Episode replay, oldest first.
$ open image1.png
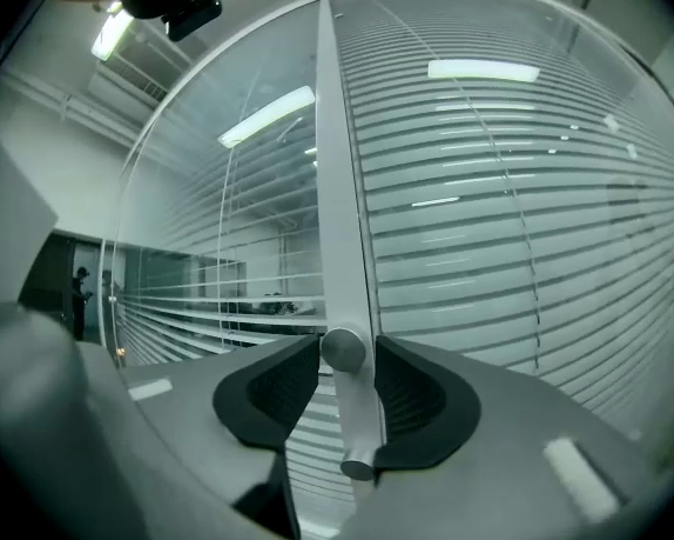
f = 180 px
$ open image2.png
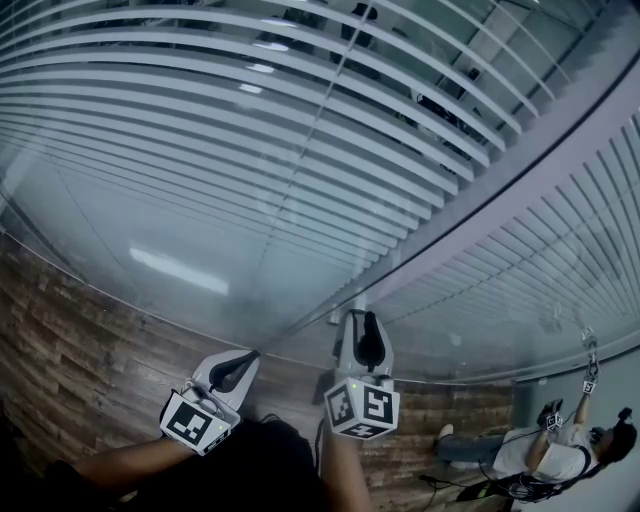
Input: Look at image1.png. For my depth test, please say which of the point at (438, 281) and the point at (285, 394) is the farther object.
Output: the point at (438, 281)
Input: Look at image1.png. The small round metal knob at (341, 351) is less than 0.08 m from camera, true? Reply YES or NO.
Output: NO
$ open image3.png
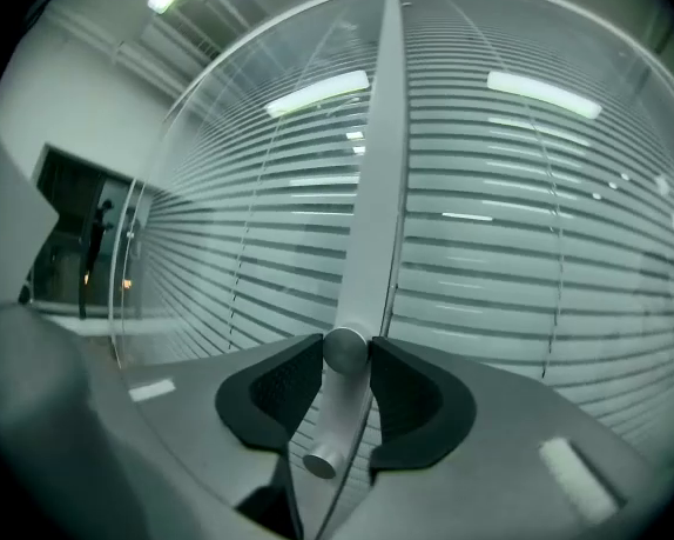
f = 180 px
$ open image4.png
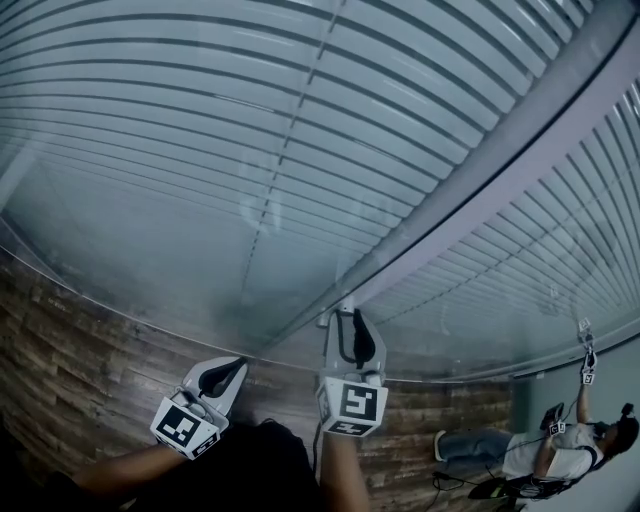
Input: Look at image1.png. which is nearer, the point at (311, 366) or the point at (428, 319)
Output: the point at (311, 366)
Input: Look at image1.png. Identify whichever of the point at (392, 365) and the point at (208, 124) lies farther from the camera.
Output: the point at (208, 124)
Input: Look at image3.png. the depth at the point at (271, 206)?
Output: approximately 0.199 m
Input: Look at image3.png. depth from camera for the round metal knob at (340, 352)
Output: approximately 0.115 m
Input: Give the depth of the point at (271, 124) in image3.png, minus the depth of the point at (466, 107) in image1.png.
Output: 0.114 m
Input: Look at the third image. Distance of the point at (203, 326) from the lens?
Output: approximately 0.238 m
